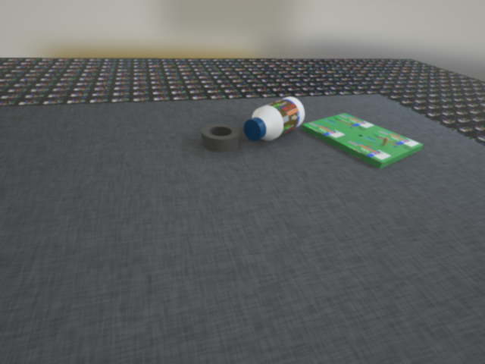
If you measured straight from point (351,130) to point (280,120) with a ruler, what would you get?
0.13 m
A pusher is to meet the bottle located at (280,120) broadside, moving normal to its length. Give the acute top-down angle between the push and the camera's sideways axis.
37°
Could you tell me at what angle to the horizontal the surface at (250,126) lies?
90°
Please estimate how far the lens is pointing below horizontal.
33°
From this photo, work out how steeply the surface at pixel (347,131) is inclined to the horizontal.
0°
